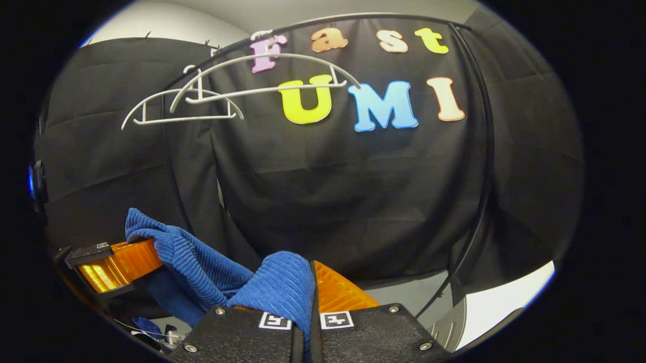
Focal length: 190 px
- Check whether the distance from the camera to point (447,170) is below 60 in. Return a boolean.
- True
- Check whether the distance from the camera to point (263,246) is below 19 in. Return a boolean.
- False
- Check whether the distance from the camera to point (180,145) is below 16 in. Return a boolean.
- False
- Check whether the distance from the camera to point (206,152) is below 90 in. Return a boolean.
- True
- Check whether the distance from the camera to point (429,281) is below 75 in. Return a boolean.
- True
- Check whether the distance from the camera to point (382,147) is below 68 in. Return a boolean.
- True
